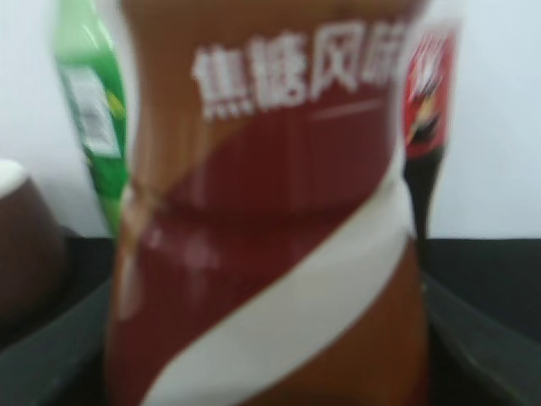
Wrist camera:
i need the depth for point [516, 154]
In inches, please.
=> 10.0 in
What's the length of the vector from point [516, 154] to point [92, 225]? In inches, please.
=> 11.9 in
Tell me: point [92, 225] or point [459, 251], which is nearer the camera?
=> point [459, 251]
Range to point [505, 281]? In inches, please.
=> 9.5 in
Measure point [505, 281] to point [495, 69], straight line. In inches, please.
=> 4.7 in
